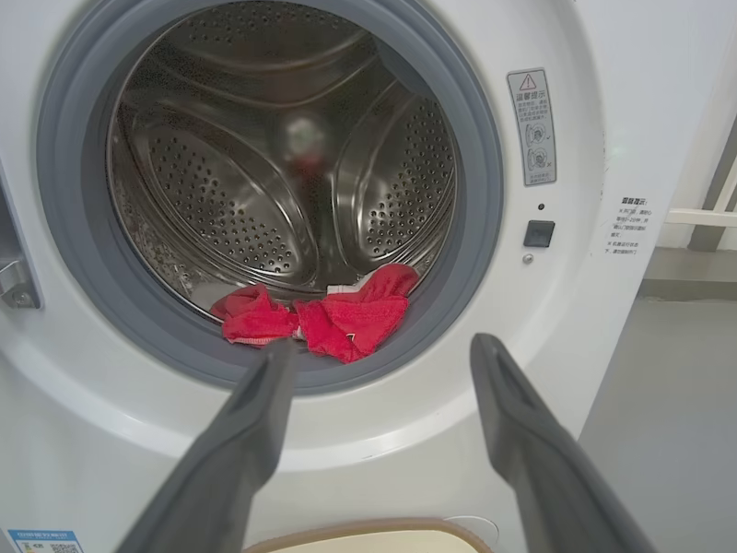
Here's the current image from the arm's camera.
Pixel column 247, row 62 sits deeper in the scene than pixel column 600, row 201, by 236 millimetres.
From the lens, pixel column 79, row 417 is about 368 millimetres away.
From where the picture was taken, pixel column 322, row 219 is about 707 millimetres away.
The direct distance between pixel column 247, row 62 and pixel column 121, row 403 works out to 419 millimetres.
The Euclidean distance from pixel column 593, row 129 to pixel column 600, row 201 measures 53 millimetres.
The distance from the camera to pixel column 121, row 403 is 387 millimetres.
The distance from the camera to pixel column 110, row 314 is 346 millimetres.
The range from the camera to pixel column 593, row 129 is 305 millimetres.
